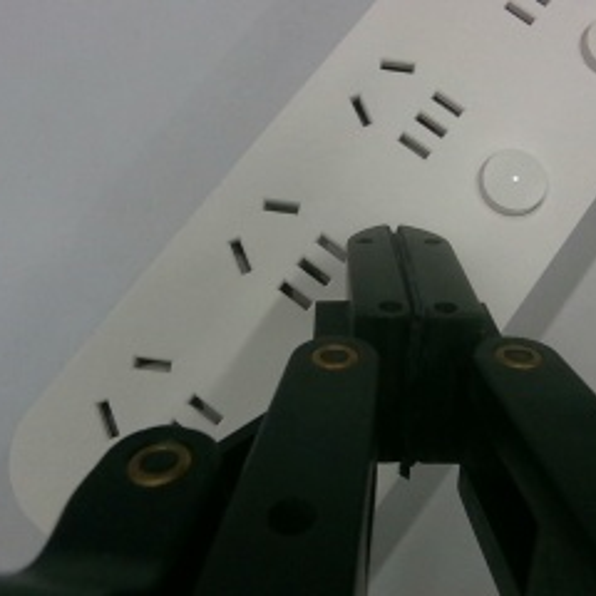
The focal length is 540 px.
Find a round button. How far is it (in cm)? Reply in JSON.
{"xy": [512, 182], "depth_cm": 11.8}
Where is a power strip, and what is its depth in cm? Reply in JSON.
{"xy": [376, 175], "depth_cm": 11.9}
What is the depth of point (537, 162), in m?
0.120
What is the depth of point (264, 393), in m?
0.110
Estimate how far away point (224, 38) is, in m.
0.158
